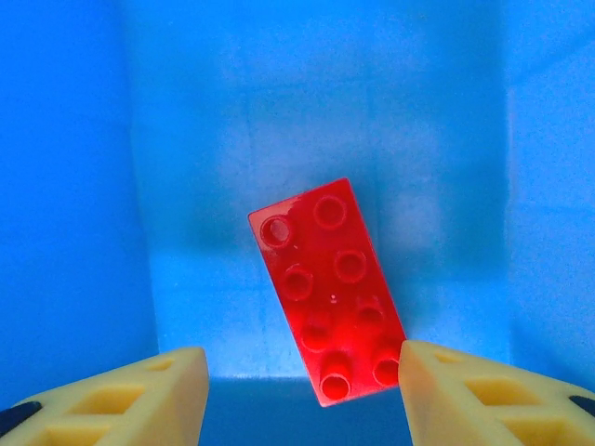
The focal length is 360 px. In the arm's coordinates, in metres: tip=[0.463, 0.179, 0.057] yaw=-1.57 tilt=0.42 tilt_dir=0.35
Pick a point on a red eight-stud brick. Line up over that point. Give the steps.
Red eight-stud brick: pixel (330, 289)
Where the gripper would land: (308, 344)
Offset right in the picture: about 0.006 m
Offset up in the picture: about 0.016 m
Picture right, in the arm's axes = (cos(yaw), sin(yaw)) = (cos(-1.57), sin(-1.57)) = (0.001, -1.000)
Picture up, in the arm's axes = (-sin(yaw), cos(yaw)) = (1.000, 0.001)
Move = offset right * picture right + offset up * picture up = 0.006 * (0.001, -1.000) + 0.016 * (1.000, 0.001) = (0.016, -0.006) m
Goal = tip + move = (0.463, 0.179) + (0.016, -0.006) = (0.479, 0.173) m
Length of the move = sqrt(0.016^2 + (-0.006)^2) = 0.017 m
Lined up before the move (within 0.02 m)? 0.017 < 0.02, so yes
